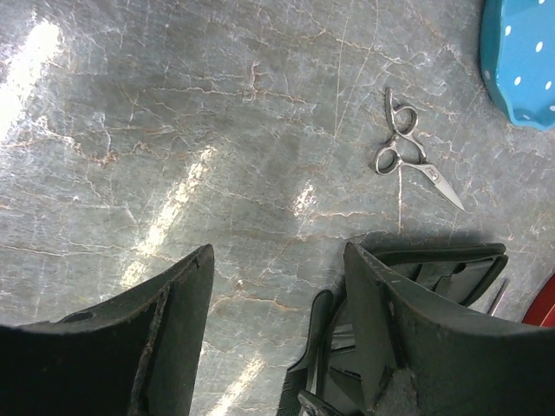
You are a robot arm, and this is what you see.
the spot at (282, 73) camera depth: 203 mm
distance between the spot at (285, 124) and the spot at (513, 194): 307 mm
lens-to-spot at (64, 282) distance: 200 mm
